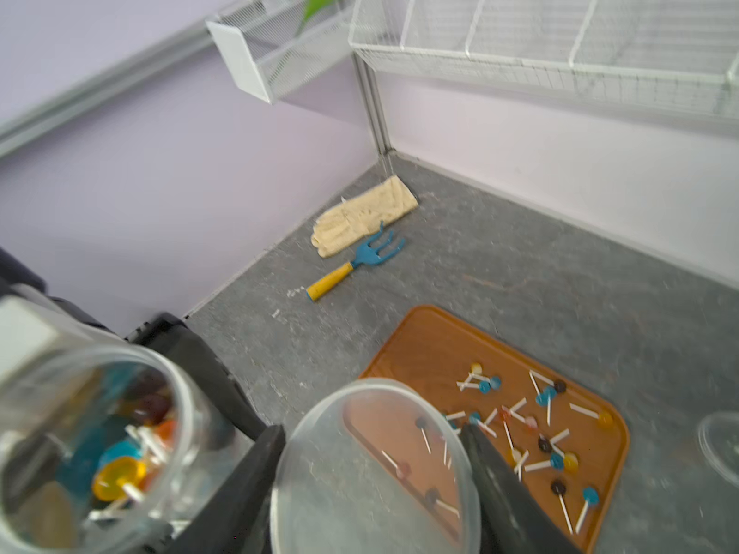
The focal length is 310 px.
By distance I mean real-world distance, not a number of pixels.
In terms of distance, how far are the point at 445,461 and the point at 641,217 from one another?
566 mm

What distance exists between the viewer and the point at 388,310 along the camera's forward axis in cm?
54.9

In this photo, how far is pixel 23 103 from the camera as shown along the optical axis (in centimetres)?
43.9

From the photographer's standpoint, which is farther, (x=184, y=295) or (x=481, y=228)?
(x=184, y=295)

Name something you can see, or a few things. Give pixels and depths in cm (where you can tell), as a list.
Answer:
- round clear lid (354, 479)
- brown tray (426, 346): 48.7 cm

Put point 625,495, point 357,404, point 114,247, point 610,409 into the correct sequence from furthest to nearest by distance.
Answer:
point 114,247, point 610,409, point 625,495, point 357,404

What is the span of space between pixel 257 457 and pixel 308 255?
24.62 inches

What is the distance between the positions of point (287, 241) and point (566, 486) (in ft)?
2.104

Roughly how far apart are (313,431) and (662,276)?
579 millimetres

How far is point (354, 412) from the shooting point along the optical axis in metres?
0.096

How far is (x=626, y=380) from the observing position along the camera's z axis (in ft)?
1.297

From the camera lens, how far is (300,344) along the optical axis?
55.8 centimetres

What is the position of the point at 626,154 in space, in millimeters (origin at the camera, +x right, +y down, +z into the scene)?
(367, -163, 441)

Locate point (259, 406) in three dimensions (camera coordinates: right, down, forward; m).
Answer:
(-0.180, 0.197, 0.510)

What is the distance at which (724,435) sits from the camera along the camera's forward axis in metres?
0.341

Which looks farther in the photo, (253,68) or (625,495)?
(253,68)

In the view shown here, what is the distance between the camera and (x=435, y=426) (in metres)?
0.094

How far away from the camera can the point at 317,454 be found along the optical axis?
9.2 centimetres
